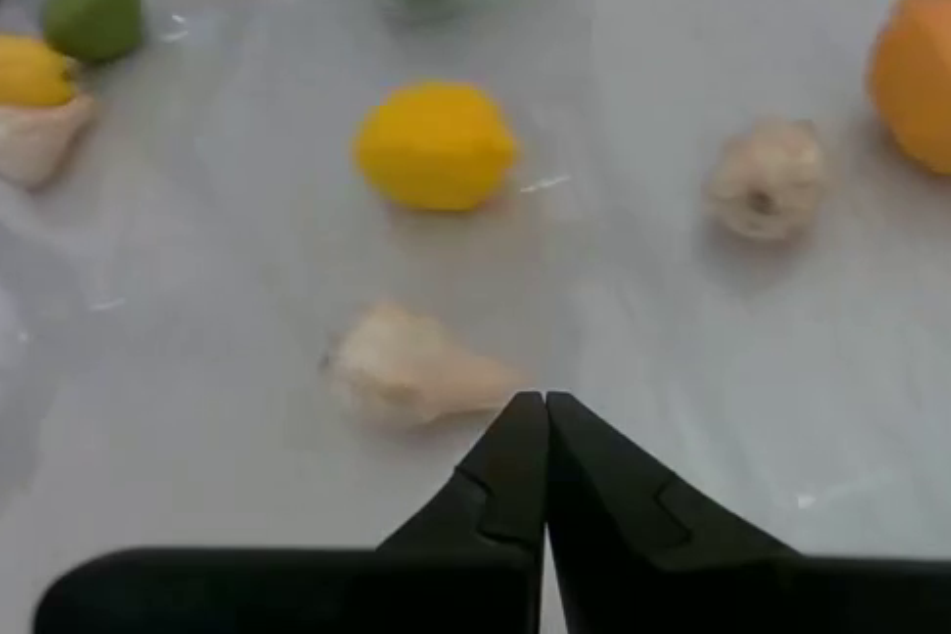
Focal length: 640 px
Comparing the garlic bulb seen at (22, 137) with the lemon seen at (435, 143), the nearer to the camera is the lemon.
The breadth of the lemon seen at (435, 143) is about 6.4 centimeters.
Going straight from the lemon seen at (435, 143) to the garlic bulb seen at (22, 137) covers 22.3 centimeters.
